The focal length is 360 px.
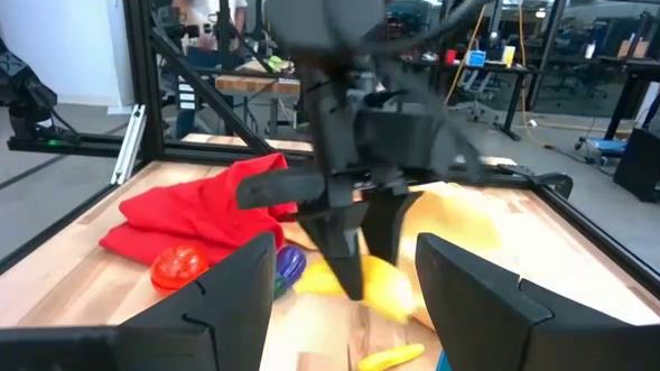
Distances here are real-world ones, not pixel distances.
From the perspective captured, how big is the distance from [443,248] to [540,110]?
5.16m

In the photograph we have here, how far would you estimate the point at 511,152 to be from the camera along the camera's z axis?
3486mm

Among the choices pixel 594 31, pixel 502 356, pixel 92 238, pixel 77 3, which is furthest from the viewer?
pixel 594 31

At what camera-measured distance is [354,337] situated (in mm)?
338

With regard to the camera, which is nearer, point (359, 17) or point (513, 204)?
point (359, 17)

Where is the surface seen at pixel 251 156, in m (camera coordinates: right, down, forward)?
(-0.151, -0.056, 0.701)

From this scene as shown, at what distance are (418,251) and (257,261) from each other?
5.0 cm

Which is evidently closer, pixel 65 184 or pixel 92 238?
pixel 92 238

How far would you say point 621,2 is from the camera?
3.90m

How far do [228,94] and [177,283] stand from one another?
1.48 metres

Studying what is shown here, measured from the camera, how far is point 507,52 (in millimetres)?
3683

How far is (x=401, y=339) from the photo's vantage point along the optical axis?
0.34m

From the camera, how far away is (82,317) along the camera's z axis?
1.084ft

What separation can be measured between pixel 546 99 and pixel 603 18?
95.2 cm

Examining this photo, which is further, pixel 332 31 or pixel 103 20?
pixel 103 20

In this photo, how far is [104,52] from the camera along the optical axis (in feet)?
11.46

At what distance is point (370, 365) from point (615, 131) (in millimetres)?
4334

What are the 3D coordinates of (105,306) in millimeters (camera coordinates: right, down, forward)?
(-216, 117, 344)

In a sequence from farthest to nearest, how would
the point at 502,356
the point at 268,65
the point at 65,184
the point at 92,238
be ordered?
the point at 65,184 → the point at 268,65 → the point at 92,238 → the point at 502,356

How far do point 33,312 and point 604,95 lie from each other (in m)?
5.42

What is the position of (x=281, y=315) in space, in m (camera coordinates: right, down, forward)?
(-0.047, 0.127, 0.355)

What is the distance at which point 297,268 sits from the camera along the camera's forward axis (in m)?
0.39

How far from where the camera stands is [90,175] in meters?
2.53
